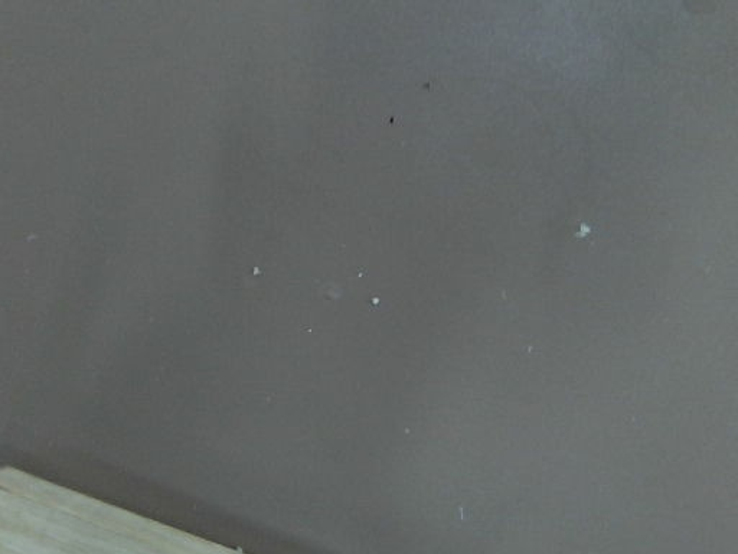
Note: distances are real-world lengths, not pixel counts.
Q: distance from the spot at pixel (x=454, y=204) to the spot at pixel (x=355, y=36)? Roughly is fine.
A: About 8 cm
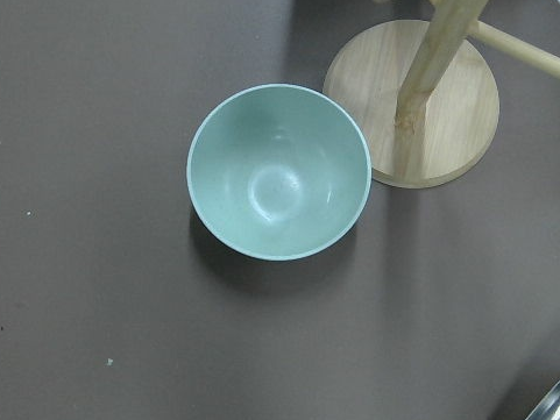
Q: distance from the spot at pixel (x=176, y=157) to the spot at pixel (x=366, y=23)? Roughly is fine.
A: About 21 cm
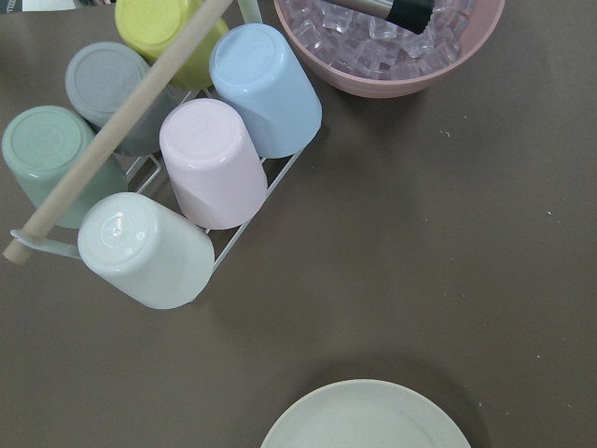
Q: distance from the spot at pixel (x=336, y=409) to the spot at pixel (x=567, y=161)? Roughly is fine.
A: About 33 cm
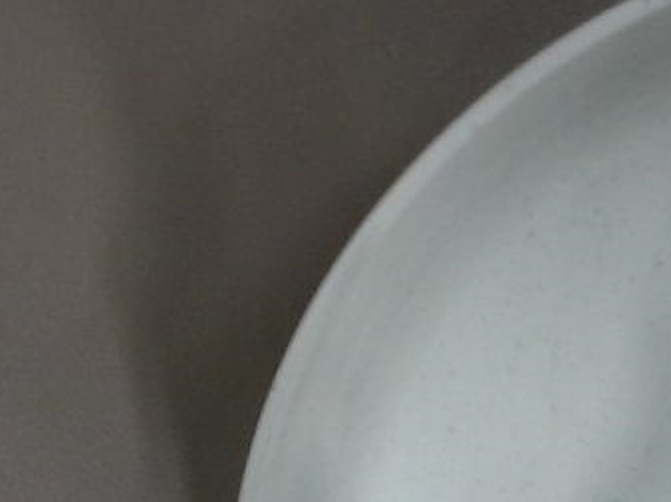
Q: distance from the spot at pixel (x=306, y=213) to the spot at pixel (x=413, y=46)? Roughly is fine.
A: About 3 cm
